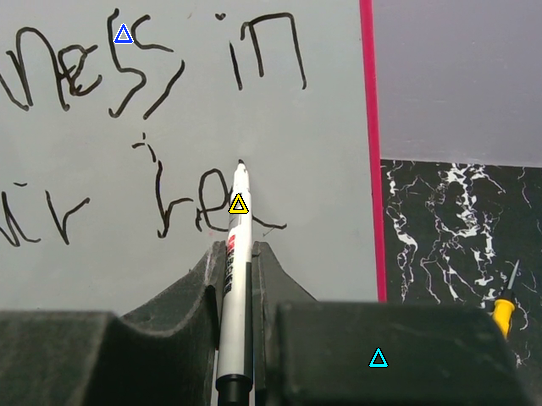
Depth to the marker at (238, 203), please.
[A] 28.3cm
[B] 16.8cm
B
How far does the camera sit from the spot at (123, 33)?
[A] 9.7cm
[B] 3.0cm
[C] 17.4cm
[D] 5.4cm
C
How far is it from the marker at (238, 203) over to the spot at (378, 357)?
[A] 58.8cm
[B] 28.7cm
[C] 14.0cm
C
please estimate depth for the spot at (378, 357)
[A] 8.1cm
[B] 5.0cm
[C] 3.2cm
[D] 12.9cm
C
